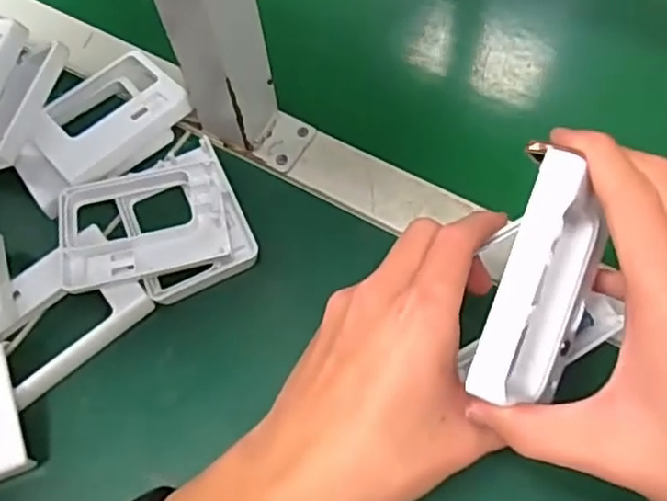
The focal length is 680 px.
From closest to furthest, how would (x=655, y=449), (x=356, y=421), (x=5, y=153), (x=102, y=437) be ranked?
(x=655, y=449), (x=356, y=421), (x=102, y=437), (x=5, y=153)

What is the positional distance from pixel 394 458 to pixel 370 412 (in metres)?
0.02

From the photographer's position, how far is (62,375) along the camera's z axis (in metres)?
0.38

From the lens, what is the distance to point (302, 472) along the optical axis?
0.858 ft

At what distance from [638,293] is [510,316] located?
1.68 inches

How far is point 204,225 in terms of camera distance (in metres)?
0.40

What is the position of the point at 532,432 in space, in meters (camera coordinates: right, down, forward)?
(0.070, 0.062, 0.252)

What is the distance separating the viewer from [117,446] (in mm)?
368

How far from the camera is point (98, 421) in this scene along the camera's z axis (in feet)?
1.22

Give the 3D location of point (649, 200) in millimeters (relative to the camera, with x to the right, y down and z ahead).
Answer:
(108, -18, 233)

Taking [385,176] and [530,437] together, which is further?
[385,176]

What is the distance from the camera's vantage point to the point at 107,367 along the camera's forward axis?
381 millimetres

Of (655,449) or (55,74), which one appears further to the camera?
(55,74)

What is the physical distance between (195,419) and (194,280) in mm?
75

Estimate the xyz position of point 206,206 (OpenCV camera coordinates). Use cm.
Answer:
(-7.6, -2.8, 40.6)

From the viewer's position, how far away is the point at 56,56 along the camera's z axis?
43.2cm

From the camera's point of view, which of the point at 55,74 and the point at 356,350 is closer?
the point at 356,350

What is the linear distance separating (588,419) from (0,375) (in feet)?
0.94

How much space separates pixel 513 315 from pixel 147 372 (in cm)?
21.6

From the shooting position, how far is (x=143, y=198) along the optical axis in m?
0.43

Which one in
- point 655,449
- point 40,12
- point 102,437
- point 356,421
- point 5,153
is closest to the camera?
point 655,449

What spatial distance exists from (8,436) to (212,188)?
0.547 ft

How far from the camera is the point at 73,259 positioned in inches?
15.39
